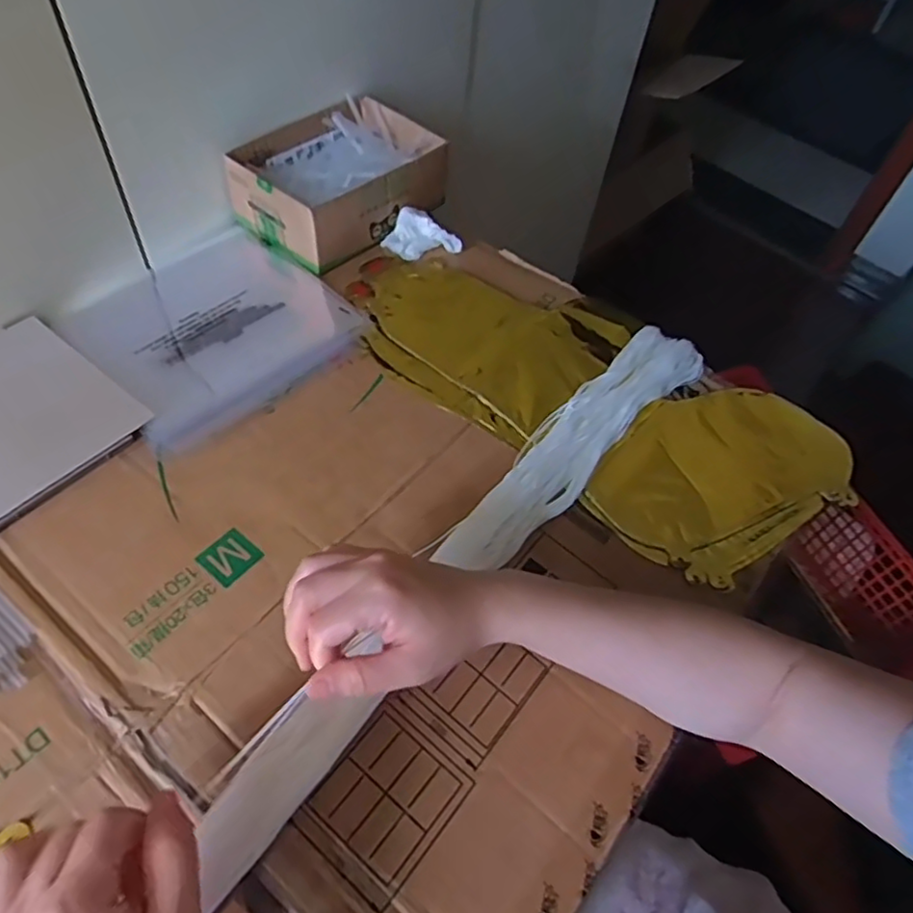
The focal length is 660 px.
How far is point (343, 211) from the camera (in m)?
0.618
